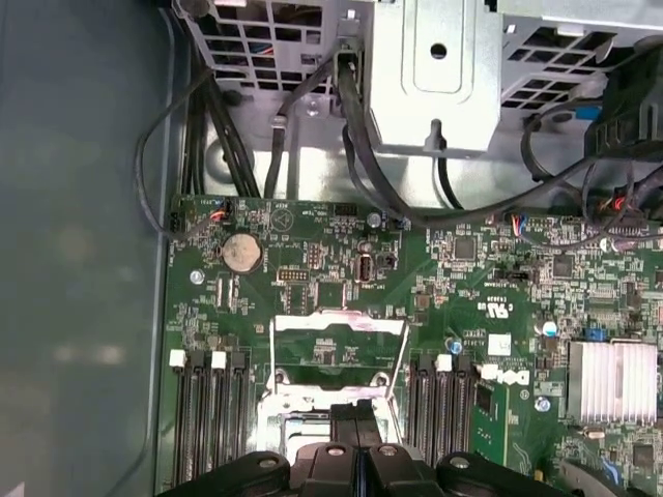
Given 500 mm, is the heatsink near (612, 379) nearer the camera than that? Reply YES or NO. YES
What's the spatial distance between the heatsink near (612, 379) and the spot at pixel (620, 163), in mm? A rough figure will do. Number only. 127
Pick the farther one: the spot at pixel (219, 75) or the spot at pixel (50, 416). spot at pixel (219, 75)
